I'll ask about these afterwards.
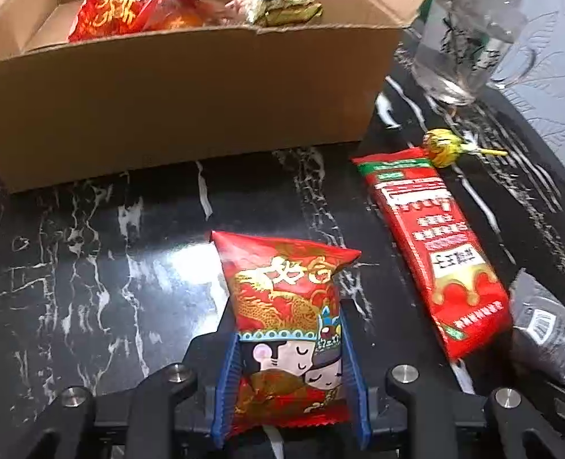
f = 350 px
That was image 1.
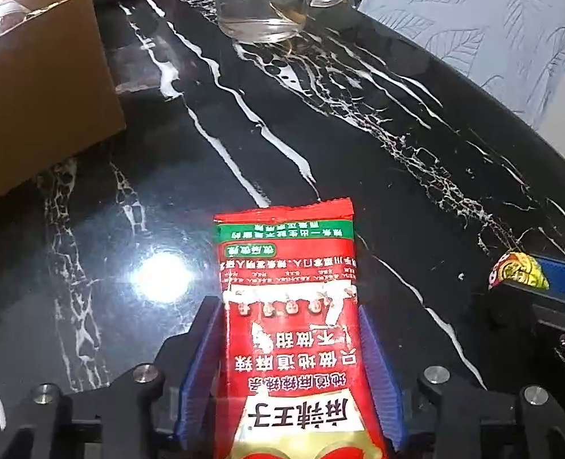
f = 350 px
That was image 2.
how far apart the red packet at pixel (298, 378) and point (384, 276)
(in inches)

2 in

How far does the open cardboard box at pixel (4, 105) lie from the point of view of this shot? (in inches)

5 in

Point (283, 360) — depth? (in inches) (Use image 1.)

4 in

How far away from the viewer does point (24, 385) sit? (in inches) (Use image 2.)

4 in

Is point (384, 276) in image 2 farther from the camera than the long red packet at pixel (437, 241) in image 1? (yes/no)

No

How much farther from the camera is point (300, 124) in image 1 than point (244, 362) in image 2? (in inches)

3 in

